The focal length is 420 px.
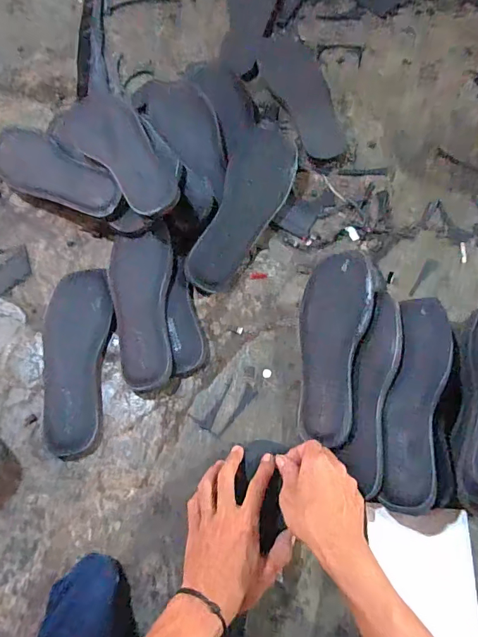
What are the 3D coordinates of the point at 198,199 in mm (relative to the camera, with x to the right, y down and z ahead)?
(-57, -168, 592)

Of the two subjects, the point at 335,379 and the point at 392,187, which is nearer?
the point at 335,379

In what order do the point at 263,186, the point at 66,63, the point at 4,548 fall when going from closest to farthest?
the point at 4,548 → the point at 263,186 → the point at 66,63

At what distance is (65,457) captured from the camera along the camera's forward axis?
51.9 centimetres

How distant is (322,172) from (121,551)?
589mm

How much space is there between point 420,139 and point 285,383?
0.45 meters

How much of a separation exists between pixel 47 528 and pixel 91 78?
70.7 cm

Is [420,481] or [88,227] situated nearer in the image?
[420,481]

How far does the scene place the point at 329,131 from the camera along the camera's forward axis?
67.9 centimetres

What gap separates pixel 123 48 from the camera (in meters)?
0.75

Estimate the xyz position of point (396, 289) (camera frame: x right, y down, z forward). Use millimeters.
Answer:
(217, -40, 581)

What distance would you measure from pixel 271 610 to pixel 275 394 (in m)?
0.23

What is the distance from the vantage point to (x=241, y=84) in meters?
0.70

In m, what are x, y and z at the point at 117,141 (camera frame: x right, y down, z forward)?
(-0.174, -0.253, 0.601)

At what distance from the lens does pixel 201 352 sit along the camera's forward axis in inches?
21.84

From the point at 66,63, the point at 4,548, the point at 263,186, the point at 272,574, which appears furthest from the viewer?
the point at 66,63

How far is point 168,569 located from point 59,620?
12.1cm

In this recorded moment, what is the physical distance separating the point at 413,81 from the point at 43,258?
2.180 feet

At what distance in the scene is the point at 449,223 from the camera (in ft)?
2.03

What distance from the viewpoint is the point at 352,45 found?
73.5 cm

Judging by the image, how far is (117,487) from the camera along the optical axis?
0.50 metres

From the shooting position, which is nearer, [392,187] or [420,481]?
[420,481]

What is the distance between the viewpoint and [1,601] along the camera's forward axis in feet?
1.54
